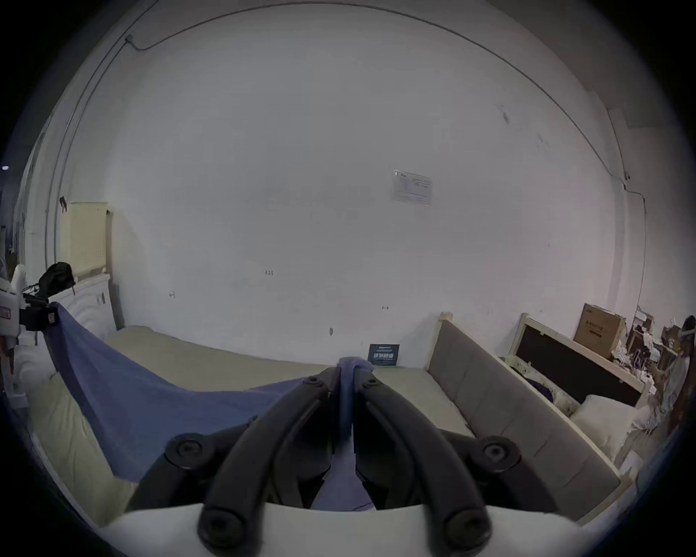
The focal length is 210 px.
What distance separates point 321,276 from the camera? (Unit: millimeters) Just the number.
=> 997
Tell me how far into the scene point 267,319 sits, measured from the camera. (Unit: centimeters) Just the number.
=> 100.9
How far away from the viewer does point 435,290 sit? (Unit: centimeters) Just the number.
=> 107.4
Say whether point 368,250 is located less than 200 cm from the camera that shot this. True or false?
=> True
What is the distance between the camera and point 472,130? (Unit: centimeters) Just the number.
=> 89.5
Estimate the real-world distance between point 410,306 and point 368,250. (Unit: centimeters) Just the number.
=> 38.2
